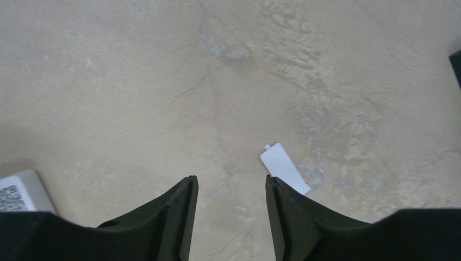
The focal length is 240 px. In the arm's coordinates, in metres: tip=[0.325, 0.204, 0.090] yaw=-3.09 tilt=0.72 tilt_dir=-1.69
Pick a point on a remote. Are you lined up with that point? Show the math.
Remote: at (19, 190)
Going straight down, the gripper lands at: (220, 153)
Gap right in the picture ≈ -0.158 m
Gap up in the picture ≈ -0.021 m
Picture right, in the arm's axes = (cos(yaw), sin(yaw)) = (cos(-3.09), sin(-3.09)) = (-0.999, -0.052)
Picture up, in the arm's axes = (-sin(yaw), cos(yaw)) = (0.052, -0.999)
Move = gap right × picture right + gap up × picture up = -0.158 × (-0.999, -0.052) + (-0.021) × (0.052, -0.999) = (0.157, 0.029) m
Goal = tip + move = (0.325, 0.204) + (0.157, 0.029) = (0.482, 0.233) m
Distance to move = √(0.157² + 0.029²) = 0.160 m
Lined up (within 0.02 m)? 0.160 ≥ 0.02, so no
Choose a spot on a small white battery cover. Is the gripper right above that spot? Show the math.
Small white battery cover: at (284, 167)
Going straight down, the gripper lands at: (220, 153)
Gap right in the picture ≈ 0.062 m
Gap up in the picture ≈ -0.016 m
Picture right, in the arm's axes = (cos(yaw), sin(yaw)) = (cos(-3.09), sin(-3.09)) = (-0.999, -0.052)
Picture up, in the arm's axes = (-sin(yaw), cos(yaw)) = (0.052, -0.999)
Move = gap right × picture right + gap up × picture up = 0.062 × (-0.999, -0.052) + (-0.016) × (0.052, -0.999) = (-0.063, 0.013) m
Goal = tip + move = (0.325, 0.204) + (-0.063, 0.013) = (0.262, 0.217) m
Distance to move = √((-0.063)² + 0.013²) = 0.064 m
Lined up (within 0.02 m)? 0.064 ≥ 0.02, so no
